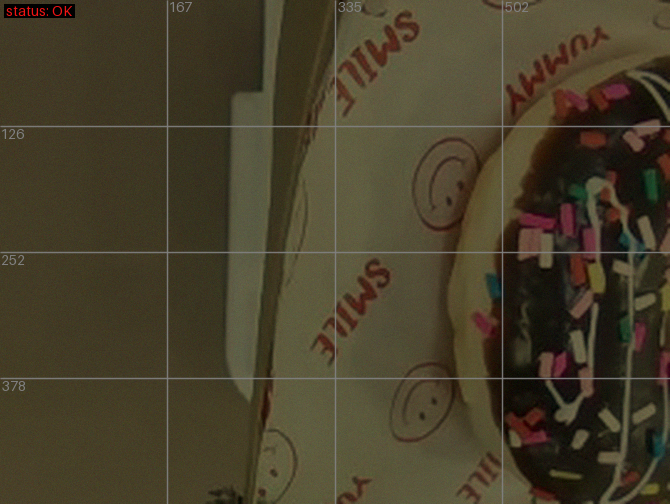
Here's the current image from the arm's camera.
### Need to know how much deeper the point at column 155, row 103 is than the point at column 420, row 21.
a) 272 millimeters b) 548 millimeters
a

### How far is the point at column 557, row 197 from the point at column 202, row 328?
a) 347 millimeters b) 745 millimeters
a

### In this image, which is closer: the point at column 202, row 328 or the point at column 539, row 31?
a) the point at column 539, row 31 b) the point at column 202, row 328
a

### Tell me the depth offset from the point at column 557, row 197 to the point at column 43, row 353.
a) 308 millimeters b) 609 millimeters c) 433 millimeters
a

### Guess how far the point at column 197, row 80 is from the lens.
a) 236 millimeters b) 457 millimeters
b

